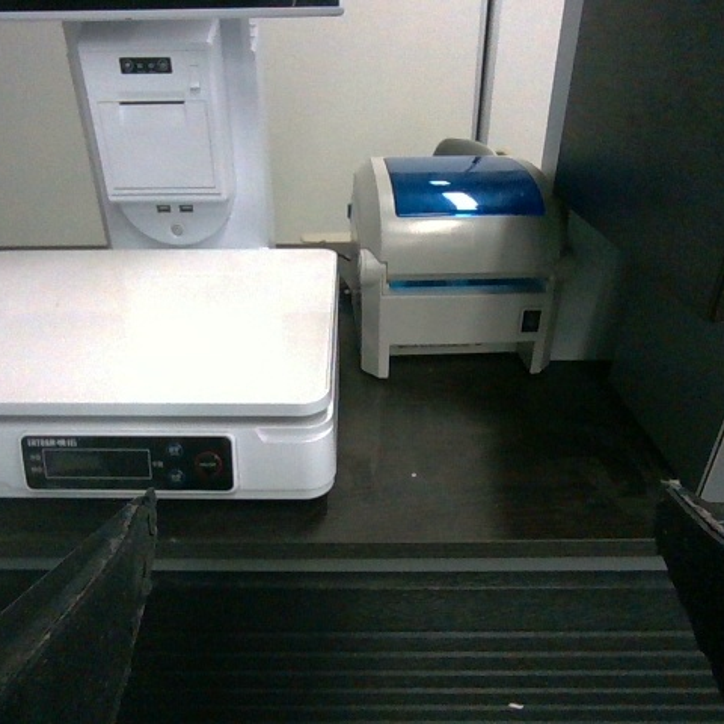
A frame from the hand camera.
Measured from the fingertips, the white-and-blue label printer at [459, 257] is 0.428m away.
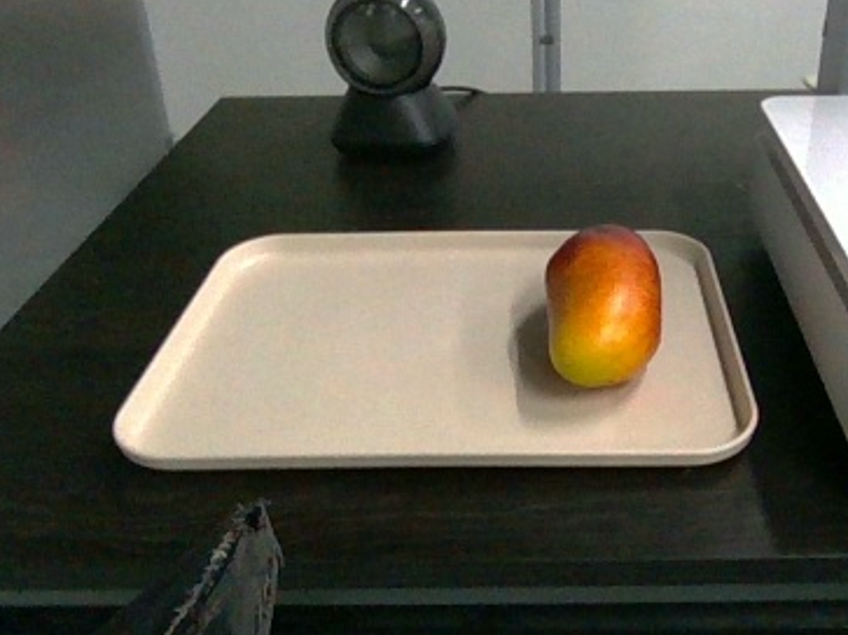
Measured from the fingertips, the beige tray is 0.421m away.
